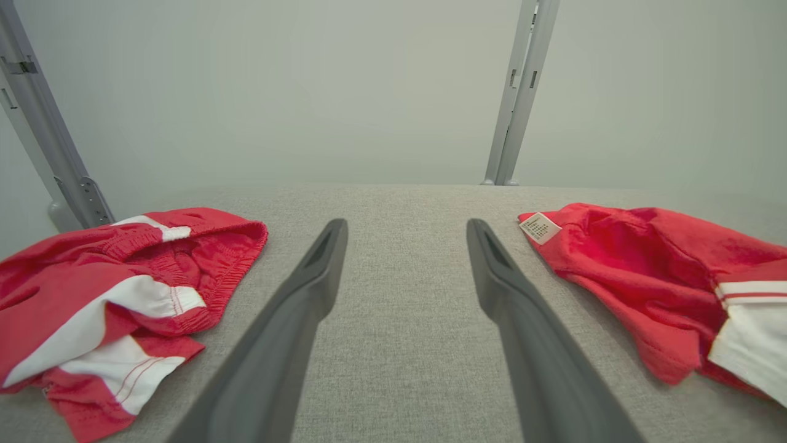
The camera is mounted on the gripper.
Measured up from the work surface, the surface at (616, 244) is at 2.7 centimeters.
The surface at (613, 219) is 4.5 centimeters above the work surface.
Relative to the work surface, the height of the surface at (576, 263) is 2.4 centimeters.
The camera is 19.4 centimeters above the work surface.
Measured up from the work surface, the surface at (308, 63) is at 10.8 centimeters.
